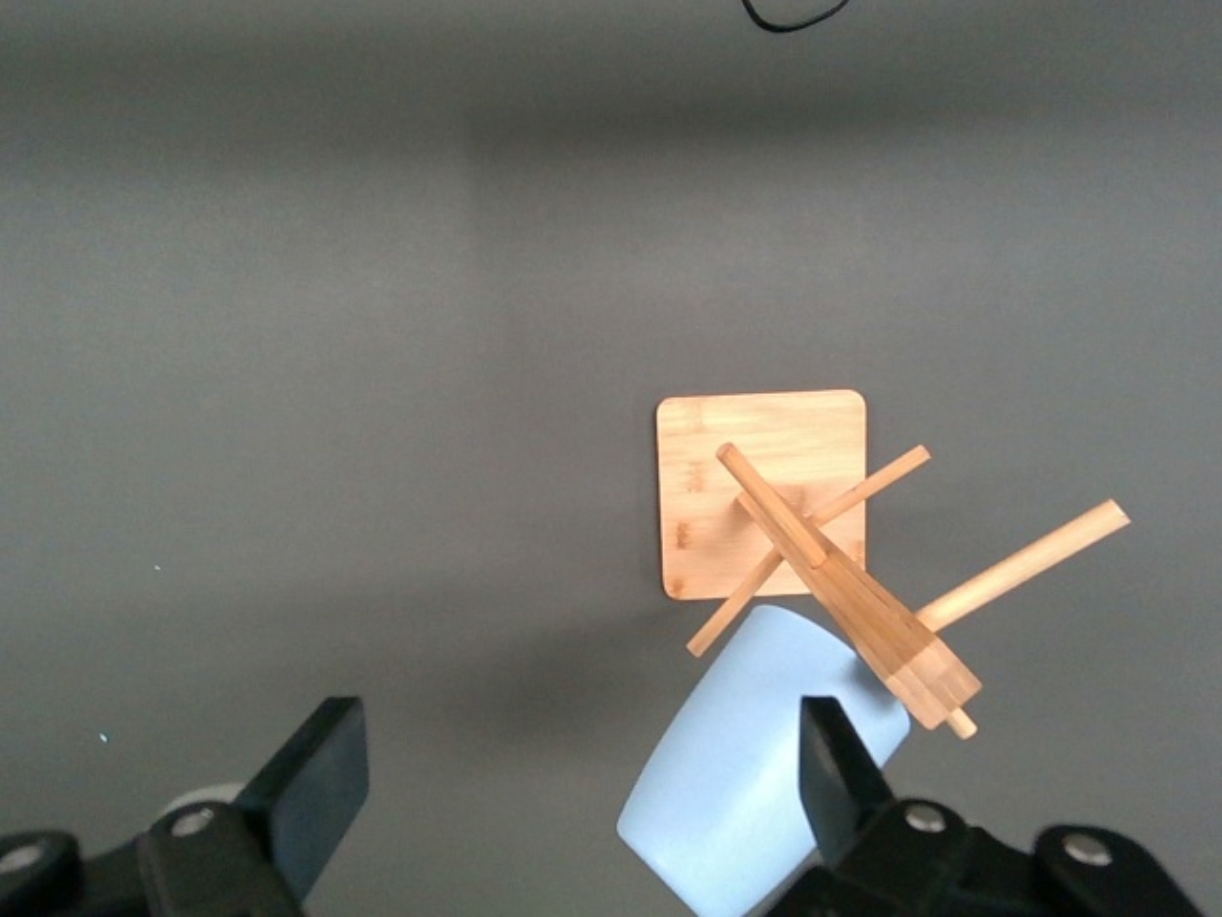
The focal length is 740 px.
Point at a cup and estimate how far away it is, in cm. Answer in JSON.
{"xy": [755, 786], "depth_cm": 26.1}
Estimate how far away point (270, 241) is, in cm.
56.5
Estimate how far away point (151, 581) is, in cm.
59.8
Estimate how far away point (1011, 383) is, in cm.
58.7
